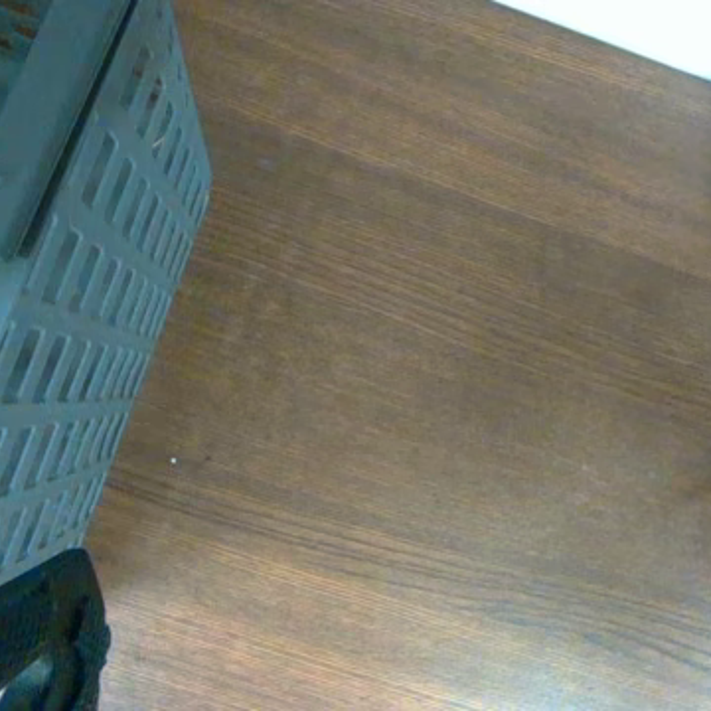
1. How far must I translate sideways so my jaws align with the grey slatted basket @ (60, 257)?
left: 11.8 cm
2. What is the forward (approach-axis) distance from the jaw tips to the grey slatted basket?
13.1 cm
